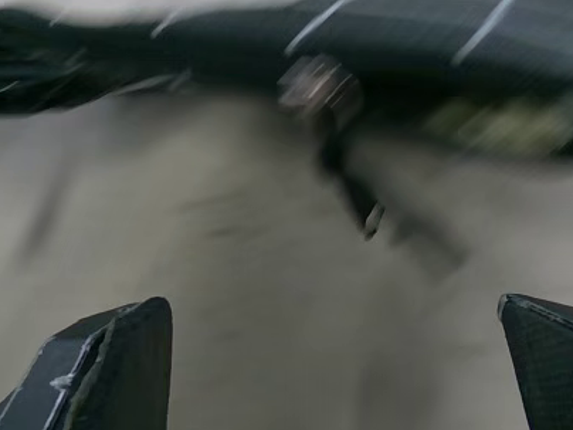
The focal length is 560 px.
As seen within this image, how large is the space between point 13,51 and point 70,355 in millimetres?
167

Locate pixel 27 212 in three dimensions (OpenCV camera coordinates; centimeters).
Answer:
(-10.3, -0.1, 21.9)

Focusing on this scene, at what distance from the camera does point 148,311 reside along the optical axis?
0.09 m

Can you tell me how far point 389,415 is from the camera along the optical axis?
118 mm

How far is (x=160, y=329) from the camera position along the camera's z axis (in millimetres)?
92

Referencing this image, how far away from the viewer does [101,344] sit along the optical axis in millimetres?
71

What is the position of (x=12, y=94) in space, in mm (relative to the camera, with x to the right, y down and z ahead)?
(-98, -43, 200)

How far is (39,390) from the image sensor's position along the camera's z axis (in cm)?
6.3

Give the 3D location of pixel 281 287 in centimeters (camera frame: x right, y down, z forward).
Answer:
(-0.1, 2.0, 15.4)

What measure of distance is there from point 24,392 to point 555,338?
0.237 ft

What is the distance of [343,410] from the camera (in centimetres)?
12.4

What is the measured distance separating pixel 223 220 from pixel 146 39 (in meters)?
0.07

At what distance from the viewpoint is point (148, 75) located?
0.646ft

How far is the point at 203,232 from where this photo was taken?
0.18 meters

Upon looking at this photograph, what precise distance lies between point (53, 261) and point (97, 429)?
0.15 meters

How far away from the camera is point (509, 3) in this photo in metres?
0.17
